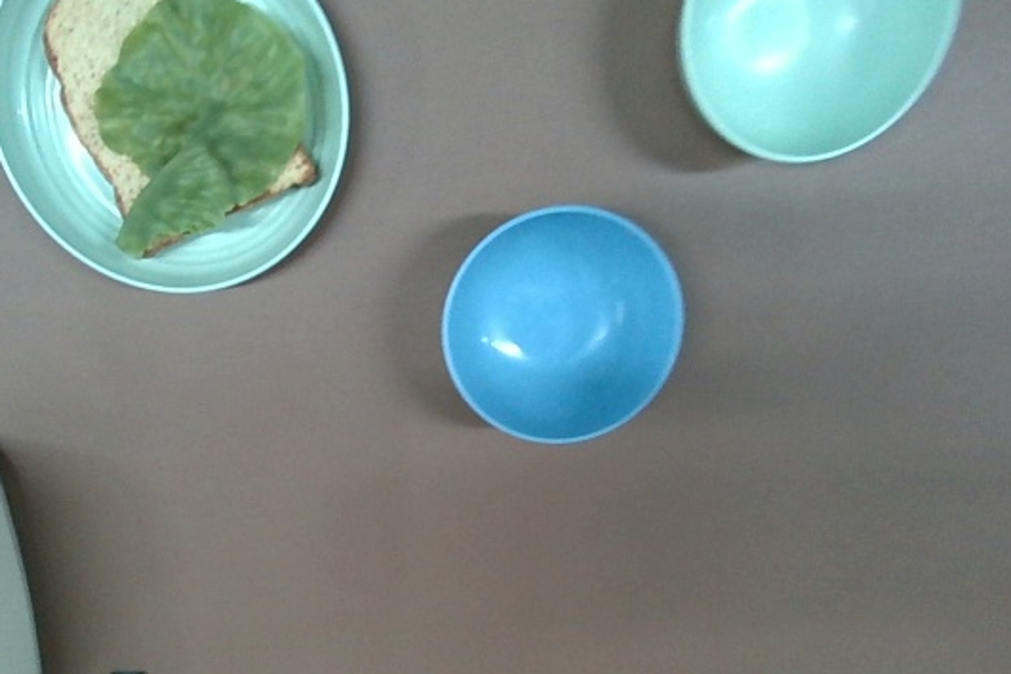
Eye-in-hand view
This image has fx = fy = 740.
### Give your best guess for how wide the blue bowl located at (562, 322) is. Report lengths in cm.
13.5 centimetres

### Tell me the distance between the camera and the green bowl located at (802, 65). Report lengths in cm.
41.0 centimetres

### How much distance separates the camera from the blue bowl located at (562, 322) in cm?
46.0 centimetres

